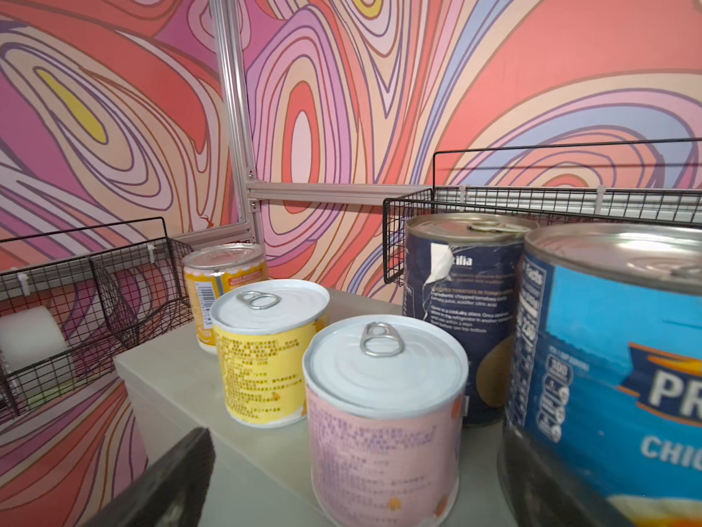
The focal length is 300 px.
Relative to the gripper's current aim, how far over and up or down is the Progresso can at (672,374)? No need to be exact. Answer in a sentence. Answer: The sideways and vertical offset from the gripper's axis to the Progresso can at (672,374) is 8 cm to the right and 3 cm up.
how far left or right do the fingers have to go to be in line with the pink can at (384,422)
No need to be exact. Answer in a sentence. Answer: With respect to the gripper tips, the lateral displacement of the pink can at (384,422) is 1 cm to the right.
